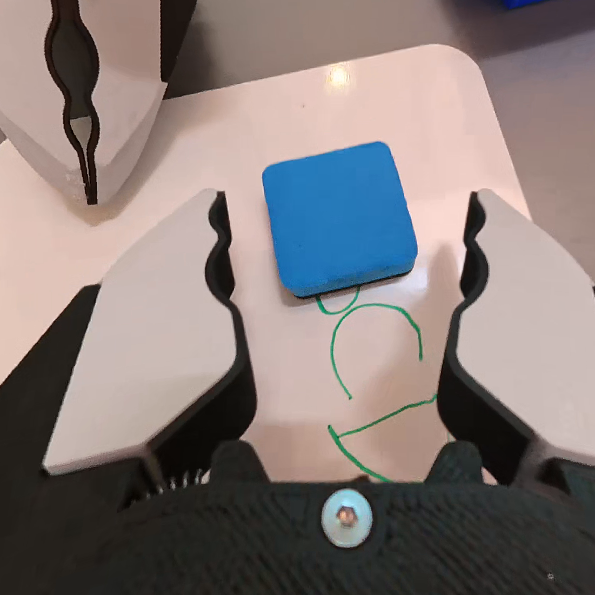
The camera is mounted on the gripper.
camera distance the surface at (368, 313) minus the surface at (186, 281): 3.0 inches
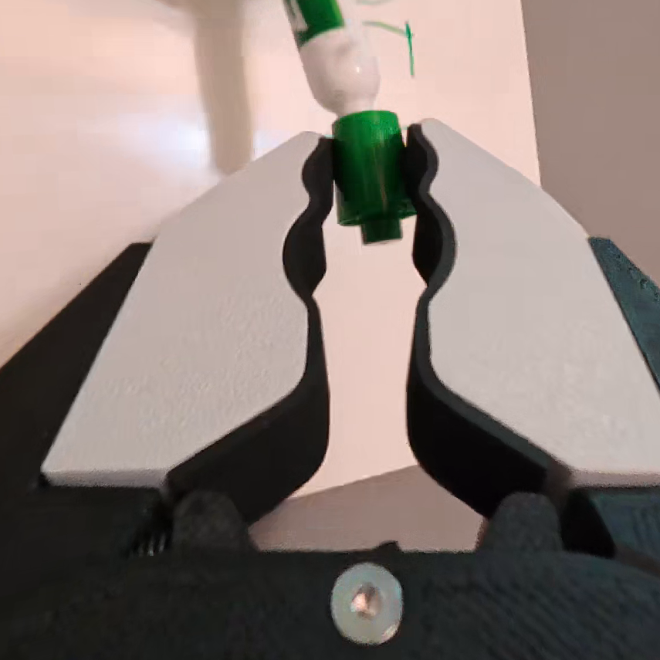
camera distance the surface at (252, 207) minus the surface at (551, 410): 1.1 inches
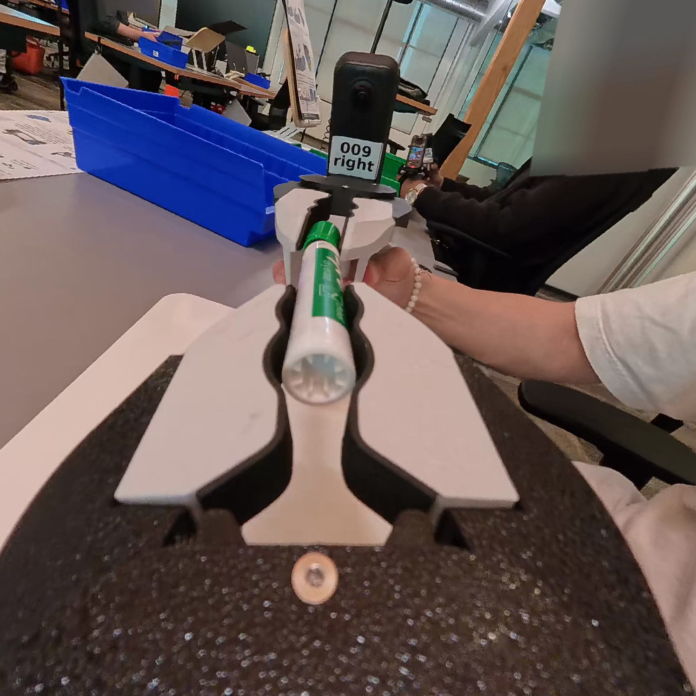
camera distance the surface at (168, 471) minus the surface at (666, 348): -11.4 inches
